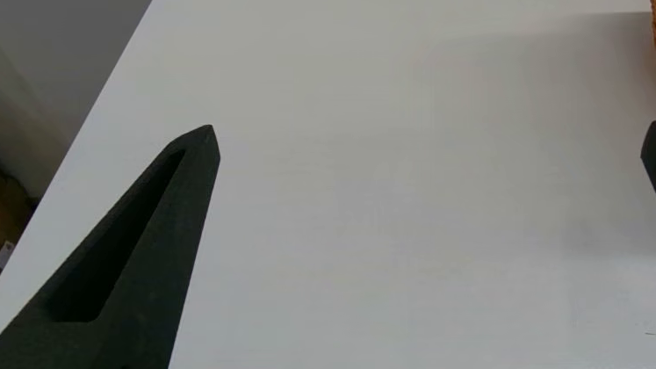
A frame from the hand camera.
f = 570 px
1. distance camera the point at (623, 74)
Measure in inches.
15.3 inches
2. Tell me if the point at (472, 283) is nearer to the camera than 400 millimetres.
yes
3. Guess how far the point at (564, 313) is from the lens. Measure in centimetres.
28.0 centimetres
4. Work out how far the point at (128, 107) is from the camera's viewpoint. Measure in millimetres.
441 millimetres
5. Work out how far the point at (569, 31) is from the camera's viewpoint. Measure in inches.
16.9 inches
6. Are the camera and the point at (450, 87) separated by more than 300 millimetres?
yes
